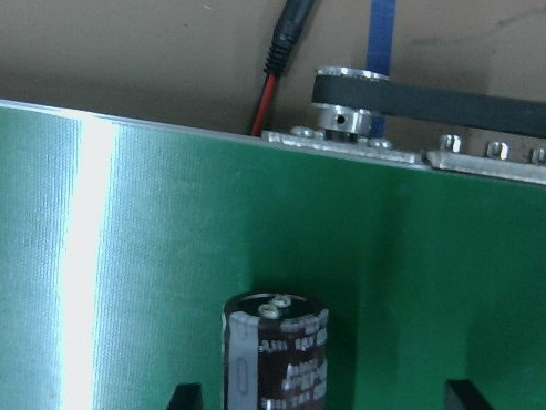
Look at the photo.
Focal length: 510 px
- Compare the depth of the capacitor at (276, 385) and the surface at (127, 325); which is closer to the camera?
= capacitor at (276, 385)
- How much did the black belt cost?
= Can't tell from the photo.
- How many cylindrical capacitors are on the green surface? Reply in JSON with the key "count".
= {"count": 1}
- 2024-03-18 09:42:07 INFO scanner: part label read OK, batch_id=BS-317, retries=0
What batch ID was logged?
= BS-317
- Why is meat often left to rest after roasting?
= Resting helps the meat hold on to its juices, so it stays moist when it is cut.
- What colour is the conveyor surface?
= The conveyor surface is green.
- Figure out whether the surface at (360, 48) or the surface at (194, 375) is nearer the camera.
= surface at (194, 375)
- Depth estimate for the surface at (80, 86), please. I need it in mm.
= 232
